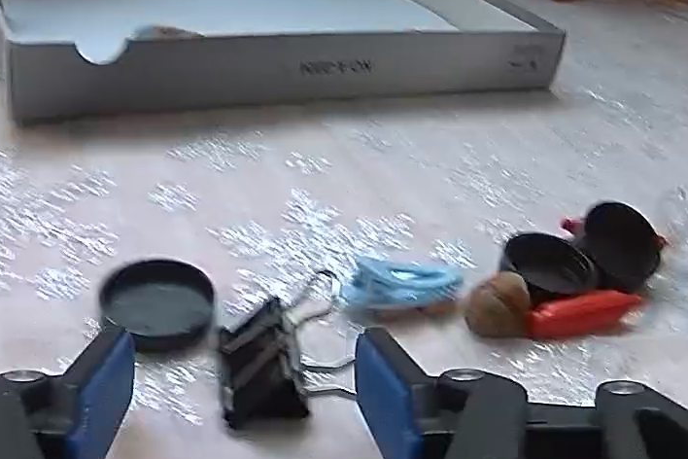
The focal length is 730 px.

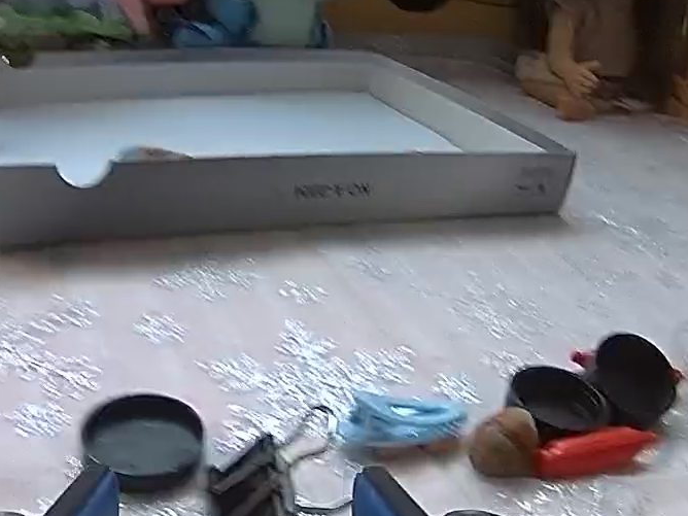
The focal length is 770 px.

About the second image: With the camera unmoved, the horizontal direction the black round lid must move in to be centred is right.
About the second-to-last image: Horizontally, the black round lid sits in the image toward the left.
